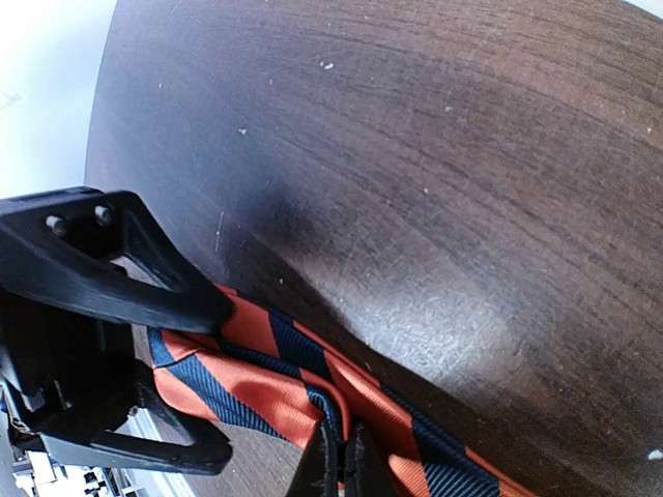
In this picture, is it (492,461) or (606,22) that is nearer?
(606,22)

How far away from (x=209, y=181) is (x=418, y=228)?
105 mm

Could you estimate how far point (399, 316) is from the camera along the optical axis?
87 millimetres

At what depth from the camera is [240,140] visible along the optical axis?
130mm

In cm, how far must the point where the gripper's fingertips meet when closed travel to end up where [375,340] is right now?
3.1

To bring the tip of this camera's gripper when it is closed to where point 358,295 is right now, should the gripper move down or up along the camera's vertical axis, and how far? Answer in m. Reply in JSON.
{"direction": "up", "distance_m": 0.041}

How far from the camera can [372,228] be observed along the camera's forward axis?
3.57 inches

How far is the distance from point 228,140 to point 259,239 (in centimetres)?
4.6

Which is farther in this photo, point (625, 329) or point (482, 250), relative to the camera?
point (482, 250)

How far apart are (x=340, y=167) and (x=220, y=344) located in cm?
6.4

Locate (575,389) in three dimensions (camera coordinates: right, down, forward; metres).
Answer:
(0.049, 0.030, 0.057)

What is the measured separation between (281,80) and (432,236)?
76 millimetres

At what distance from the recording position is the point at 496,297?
69mm

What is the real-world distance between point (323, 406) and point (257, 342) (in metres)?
0.03

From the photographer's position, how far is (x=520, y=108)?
0.203ft

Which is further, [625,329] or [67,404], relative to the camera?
[67,404]

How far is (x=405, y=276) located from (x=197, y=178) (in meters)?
0.12

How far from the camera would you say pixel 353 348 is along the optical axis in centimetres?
9.8

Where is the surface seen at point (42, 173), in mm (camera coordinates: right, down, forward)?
(-503, -125, 446)

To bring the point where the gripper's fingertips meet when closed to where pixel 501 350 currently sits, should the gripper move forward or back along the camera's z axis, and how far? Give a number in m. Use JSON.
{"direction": "back", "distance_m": 0.024}

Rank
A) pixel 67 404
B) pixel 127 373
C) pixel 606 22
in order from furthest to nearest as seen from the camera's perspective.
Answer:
pixel 127 373, pixel 67 404, pixel 606 22

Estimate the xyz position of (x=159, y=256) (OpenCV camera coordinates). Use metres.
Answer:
(-0.058, 0.003, 0.105)

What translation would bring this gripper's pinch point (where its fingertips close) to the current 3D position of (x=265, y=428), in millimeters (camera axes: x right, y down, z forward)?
(-24, 1, 5)

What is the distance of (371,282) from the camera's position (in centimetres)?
9.2

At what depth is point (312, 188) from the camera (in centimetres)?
10.5

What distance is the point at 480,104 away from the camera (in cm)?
6.8

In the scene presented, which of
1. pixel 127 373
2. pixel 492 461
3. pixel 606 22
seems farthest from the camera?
pixel 127 373
